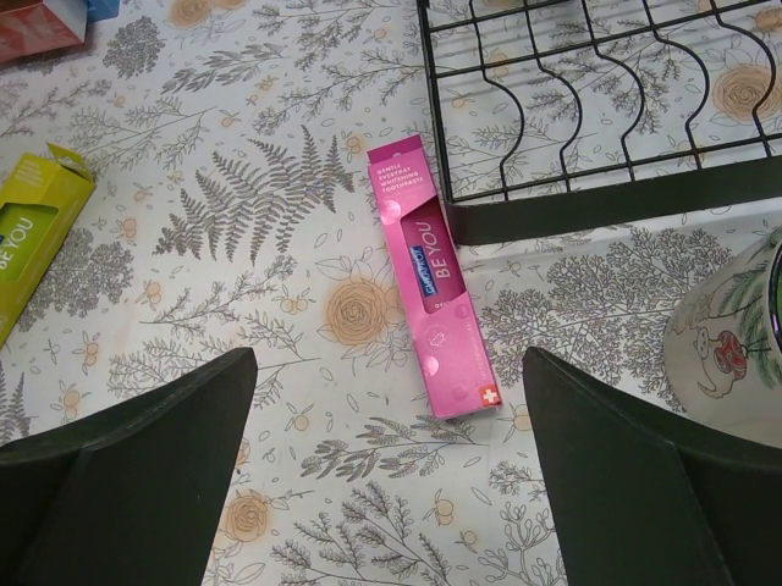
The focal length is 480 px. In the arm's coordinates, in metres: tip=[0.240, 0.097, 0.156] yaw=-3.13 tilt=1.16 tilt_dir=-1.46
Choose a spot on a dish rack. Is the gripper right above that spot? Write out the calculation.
Dish rack: pixel (539, 161)
Spot straight below the gripper: (433, 391)
Gap right in the image ≈ 0.068 m
Gap up in the image ≈ 0.148 m
Image right, in the arm's axes = (cos(yaw), sin(yaw)) = (cos(-3.13), sin(-3.13)) = (-1.000, -0.012)
Image up, in the arm's axes = (-sin(yaw), cos(yaw)) = (0.012, -1.000)
Move = gap right × image right + gap up × image up = 0.068 × (-1.000, -0.012) + 0.148 × (0.012, -1.000) = (-0.066, -0.149) m
New position = tip + move = (0.240, 0.097) + (-0.066, -0.149) = (0.174, -0.052) m
Distance to move = √((-0.066)² + (-0.149)²) = 0.163 m
Lined up (within 0.02 m)? 0.163 ≥ 0.02, so no
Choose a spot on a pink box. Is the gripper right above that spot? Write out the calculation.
Pink box: pixel (460, 381)
Spot straight below the gripper: (433, 391)
Gap right in the image ≈ 0.014 m
Gap up in the image ≈ 0.005 m
Image right, in the arm's axes = (cos(yaw), sin(yaw)) = (cos(-3.13), sin(-3.13)) = (-1.000, -0.012)
Image up, in the arm's axes = (-sin(yaw), cos(yaw)) = (0.012, -1.000)
Move = gap right × image right + gap up × image up = 0.014 × (-1.000, -0.012) + 0.005 × (0.012, -1.000) = (-0.014, -0.005) m
New position = tip + move = (0.240, 0.097) + (-0.014, -0.005) = (0.226, 0.092) m
Distance to move = √((-0.014)² + (-0.005)²) = 0.015 m
Lined up (within 0.02 m)? 0.015 < 0.02, so yes
